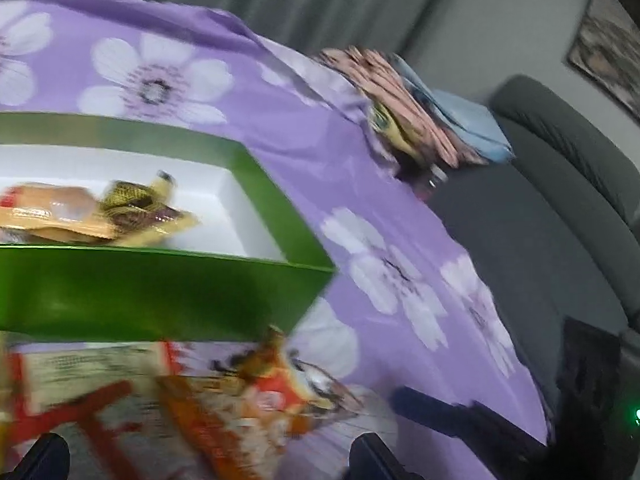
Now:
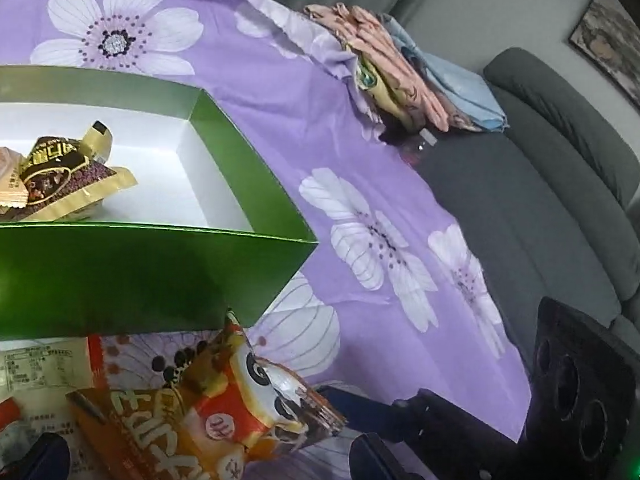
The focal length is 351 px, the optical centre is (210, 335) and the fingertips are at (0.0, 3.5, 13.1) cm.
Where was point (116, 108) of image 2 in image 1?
[166, 157]
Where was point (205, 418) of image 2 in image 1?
[259, 394]
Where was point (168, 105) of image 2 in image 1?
[211, 156]
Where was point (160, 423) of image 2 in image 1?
[226, 396]
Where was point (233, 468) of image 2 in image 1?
[282, 430]
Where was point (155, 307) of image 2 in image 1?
[212, 320]
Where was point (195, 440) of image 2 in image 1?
[252, 409]
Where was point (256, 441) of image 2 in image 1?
[297, 412]
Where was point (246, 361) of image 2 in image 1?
[289, 354]
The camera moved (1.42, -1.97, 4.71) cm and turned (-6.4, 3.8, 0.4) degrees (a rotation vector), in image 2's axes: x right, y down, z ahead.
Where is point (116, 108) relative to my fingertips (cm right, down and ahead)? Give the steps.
Match in image 1: (166, 157)
Lens distortion: too large to triangulate
Estimated depth ≈ 23.5 cm
Right of the camera ≈ -7.6 cm
Down from the camera ≈ -18.5 cm
From the fingertips = (right, down, depth) − fingertips = (-7.6, -18.5, 23.5) − (0.0, 3.5, 13.1) = (-7.6, -22.0, 10.4) cm
Is that point where the fingertips would close? no
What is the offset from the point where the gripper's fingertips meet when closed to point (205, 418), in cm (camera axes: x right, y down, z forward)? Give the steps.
Match in image 1: (259, 394)
Lens distortion: small
With the camera's turn undone = (259, 394) rotated by (6.4, -3.8, -0.4) degrees = (235, 354)
Disparity in y = 354 − 418 = -64 px
Pixels from centre = 354 − 335 = 19 px
Depth = (focal length × move down − pixels from centre × move ahead) ÷ disparity = (351 × (-1.97) − 19 × 4.71) ÷ (-64) = (-691.47 − 89.49) ÷ (-64) = -780.96 ÷ (-64) = 12.2 cm
Right of the camera = (x − centre x) × depth ÷ focal length = (205 − 210) × 12.2 ÷ 351 = -0.2 cm
Down from the camera = (y − centre y) × depth ÷ focal length = (418 − 335) × 12.2 ÷ 351 = 2.9 cm
From the fingertips = (right, down, depth) − fingertips = (-0.2, 2.9, 12.2) − (0.0, 3.5, 13.1) = (-0.2, -0.6, -0.9) cm
Is that point where the fingertips would close? yes
